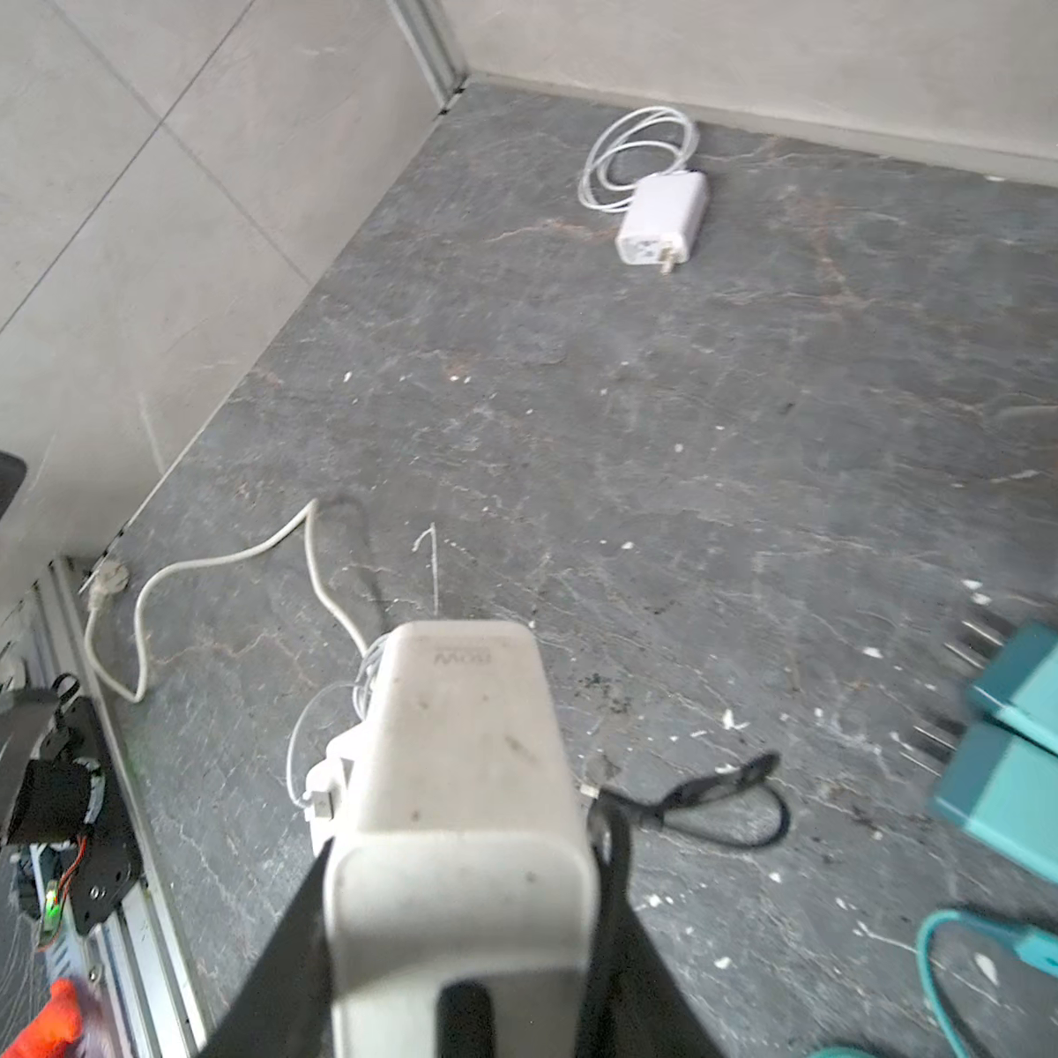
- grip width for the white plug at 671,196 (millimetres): 55
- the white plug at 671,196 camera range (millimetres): 426
